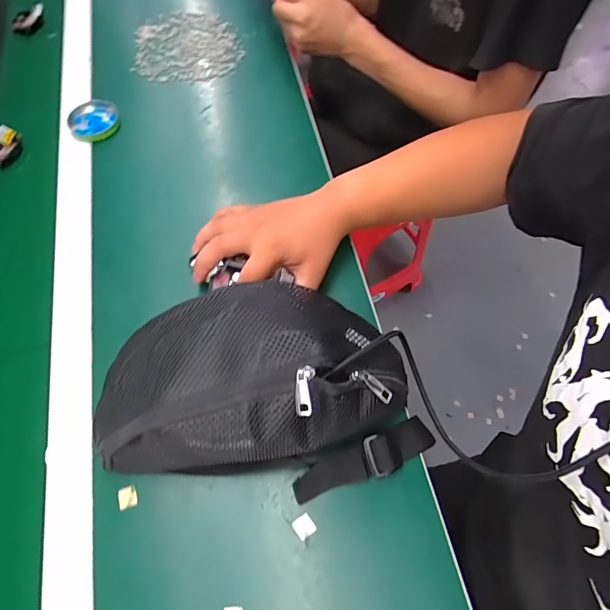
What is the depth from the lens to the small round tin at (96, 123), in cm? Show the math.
Opposite edges: (67, 121), (119, 121)
True size parallel to the image plane ≈ 7.3 cm
Size in pixels = 119 - 67 = 52 px
Focal length ≈ 400 px
Distance from the camera = focal length * true size / size in pixels = 400 * 7.3 / 52 = 56.2 cm
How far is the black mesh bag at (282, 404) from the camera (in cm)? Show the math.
Opposite edges: (103, 383), (433, 439)
True size parallel to the image plane ≈ 29.4 cm
Size in pixels = sqrt((433 - 103)^2 + (439 - 383)^2) = 335 px
Distance from the camera = focal length * true size / size in pixels = 400 * 29.4 / 335 = 35.1 cm
